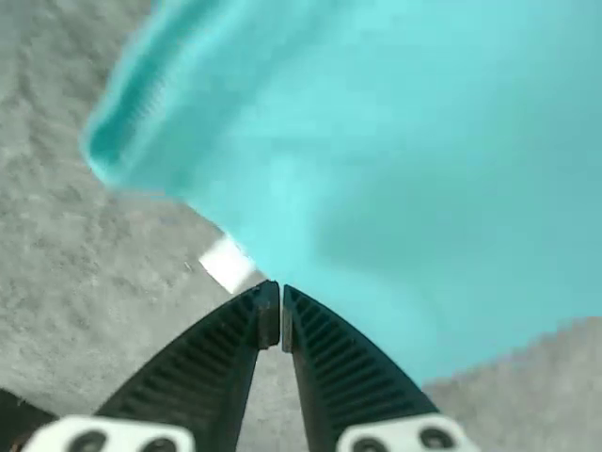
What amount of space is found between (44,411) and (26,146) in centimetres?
18.5

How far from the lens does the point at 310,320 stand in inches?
4.57

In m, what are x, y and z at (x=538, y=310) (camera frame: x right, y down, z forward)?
(0.098, 0.036, 0.182)

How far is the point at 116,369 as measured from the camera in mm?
227

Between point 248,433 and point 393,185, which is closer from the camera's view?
point 393,185

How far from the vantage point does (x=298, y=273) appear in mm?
168

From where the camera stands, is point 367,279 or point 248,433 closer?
point 367,279

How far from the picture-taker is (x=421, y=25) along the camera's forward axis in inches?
4.83

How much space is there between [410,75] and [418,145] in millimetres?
23

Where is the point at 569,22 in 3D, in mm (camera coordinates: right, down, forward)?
(73, -58, 119)

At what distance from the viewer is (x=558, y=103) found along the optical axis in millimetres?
133

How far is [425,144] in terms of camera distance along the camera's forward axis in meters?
0.143

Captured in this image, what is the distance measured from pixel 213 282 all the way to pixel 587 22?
0.161m

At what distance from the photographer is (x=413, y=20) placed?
0.122 metres

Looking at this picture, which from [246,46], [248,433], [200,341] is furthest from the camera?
[248,433]

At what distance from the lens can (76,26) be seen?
12.8 cm

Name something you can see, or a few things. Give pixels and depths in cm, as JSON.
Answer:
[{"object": "little white tag", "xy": [226, 262], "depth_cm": 17.9}, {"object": "teal shirt", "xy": [395, 141], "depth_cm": 14.3}]

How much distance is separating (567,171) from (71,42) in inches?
6.56
